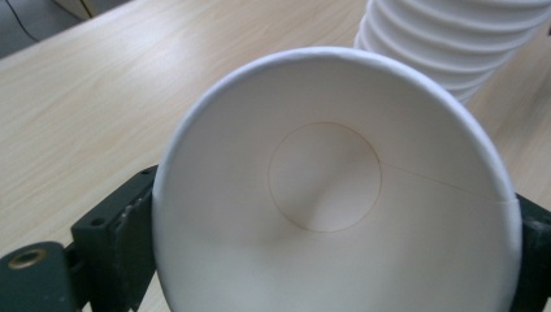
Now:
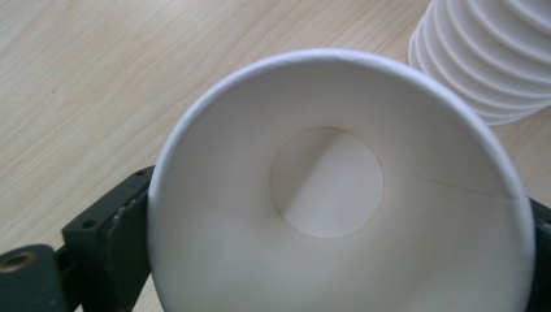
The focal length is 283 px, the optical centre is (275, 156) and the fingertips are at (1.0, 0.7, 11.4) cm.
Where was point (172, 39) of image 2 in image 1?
[170, 109]
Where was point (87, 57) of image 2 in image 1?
[103, 120]
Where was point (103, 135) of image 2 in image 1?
[107, 175]
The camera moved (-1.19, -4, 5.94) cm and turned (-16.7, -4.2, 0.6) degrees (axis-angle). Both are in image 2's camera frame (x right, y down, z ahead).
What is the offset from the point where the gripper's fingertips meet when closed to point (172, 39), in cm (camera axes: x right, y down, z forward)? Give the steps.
Same point in image 1: (170, 109)
Lens distortion: small, but the shift is too small to rely on once the turn is undone
Depth ≈ 19.9 cm
Right of the camera = (x − centre x) × depth / focal length = (172 − 275) × 19.9 / 283 = -7.2 cm
Down from the camera = (y − centre y) × depth / focal length = (39 − 156) × 19.9 / 283 = -8.2 cm
Offset = (right, down, depth) − fingertips = (-7.2, -8.2, 19.9) − (1.0, 0.7, 11.4) = (-8.2, -8.9, 8.5) cm
Between the fingers? no
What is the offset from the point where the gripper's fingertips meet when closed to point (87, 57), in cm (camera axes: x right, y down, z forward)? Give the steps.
Same point in image 1: (103, 120)
Lens distortion: small
With the camera's turn undone = (103, 120) rotated by (16.7, 4.2, -0.6) degrees = (117, 36)
Parallax in x = 117 − 87 = 30 px
Pixels from centre = 117 − 275 = -158 px
Depth = (focal length × move right − pixels from centre × move ahead) / parallax = (283 × (-1.19) − (-158) × 5.94) / 30 = (-336.77 − (-938.52)) / 30 = 601.75 / 30 = 20.1 cm
Right of the camera ≈ -13.5 cm
Down from the camera ≈ -7.1 cm
Offset = (right, down, depth) − fingertips = (-13.5, -7.1, 20.1) − (1.0, 0.7, 11.4) = (-14.5, -7.8, 8.7) cm
Between the fingers? no
